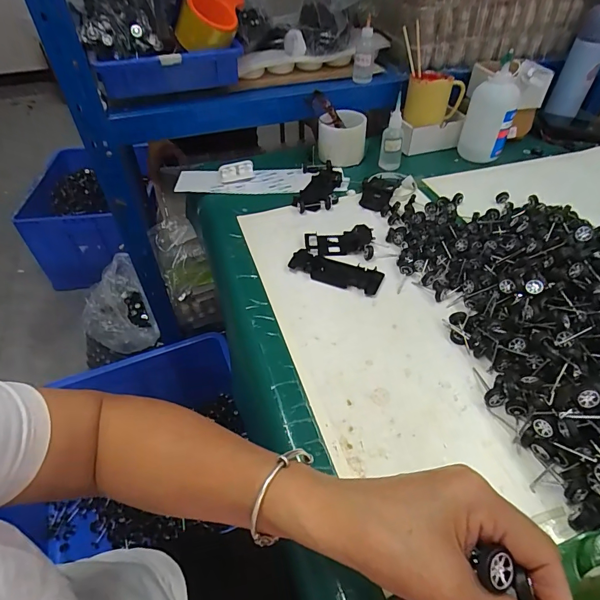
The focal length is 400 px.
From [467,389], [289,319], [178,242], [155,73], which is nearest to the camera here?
[467,389]

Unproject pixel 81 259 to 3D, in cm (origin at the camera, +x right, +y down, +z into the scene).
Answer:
(-87.7, -16.2, 159.4)

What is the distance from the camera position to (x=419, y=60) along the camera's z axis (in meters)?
0.74

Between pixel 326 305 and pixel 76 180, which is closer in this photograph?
pixel 326 305

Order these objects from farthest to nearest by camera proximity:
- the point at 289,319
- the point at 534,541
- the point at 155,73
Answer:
the point at 155,73 → the point at 289,319 → the point at 534,541

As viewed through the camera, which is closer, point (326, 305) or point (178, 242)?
point (326, 305)

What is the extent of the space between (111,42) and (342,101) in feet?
1.39

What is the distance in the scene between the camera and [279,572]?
494mm

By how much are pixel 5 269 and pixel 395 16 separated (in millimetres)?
1899

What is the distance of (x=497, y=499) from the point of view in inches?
8.15

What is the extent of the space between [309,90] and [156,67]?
0.864ft

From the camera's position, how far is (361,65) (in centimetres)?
72.2

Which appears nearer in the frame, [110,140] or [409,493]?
[409,493]

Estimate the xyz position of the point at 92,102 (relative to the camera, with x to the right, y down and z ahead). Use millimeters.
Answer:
(-353, -336, 675)

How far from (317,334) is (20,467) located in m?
0.30

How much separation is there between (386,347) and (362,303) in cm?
7.2

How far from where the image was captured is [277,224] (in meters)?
0.62

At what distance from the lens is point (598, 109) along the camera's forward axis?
95.2cm

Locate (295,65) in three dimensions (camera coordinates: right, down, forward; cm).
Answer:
(-0.9, -44.1, 74.7)

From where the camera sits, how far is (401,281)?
0.52m

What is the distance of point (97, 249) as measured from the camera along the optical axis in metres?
1.55

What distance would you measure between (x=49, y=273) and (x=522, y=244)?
5.780 feet

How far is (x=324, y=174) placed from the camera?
0.71 metres
